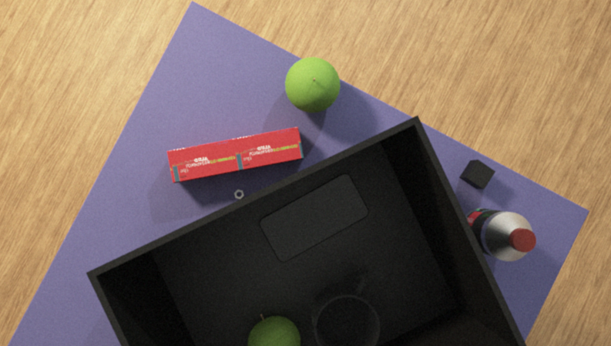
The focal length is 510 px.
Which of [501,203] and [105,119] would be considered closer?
[501,203]

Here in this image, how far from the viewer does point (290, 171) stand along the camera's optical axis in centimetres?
78.2

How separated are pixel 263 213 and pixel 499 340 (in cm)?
36.7

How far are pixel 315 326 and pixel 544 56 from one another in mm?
1354

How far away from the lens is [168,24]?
1.602 metres

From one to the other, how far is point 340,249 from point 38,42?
1.298 metres

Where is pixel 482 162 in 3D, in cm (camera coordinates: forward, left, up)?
(76.1, -26.5, 1.5)

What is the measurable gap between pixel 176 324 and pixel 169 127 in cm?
29.0

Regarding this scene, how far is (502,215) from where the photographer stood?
685mm

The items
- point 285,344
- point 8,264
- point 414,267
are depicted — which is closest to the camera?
point 285,344

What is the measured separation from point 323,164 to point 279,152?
0.619ft

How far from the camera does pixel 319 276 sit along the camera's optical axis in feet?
2.553

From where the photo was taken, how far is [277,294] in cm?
77.5

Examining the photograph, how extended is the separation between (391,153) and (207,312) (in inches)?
14.30

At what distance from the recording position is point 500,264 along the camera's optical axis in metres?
0.793

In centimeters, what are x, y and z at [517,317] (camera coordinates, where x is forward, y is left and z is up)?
(79.2, -33.0, -22.4)

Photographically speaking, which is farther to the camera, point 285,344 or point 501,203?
point 501,203

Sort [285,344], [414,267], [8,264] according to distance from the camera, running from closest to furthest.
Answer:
[285,344]
[414,267]
[8,264]

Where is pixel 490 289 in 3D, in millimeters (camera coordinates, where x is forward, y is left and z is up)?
(576, -209, -132)

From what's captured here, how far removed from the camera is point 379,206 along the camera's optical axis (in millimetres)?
783

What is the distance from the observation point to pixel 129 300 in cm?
60.9

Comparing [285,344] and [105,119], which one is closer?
[285,344]

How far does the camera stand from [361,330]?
775 millimetres
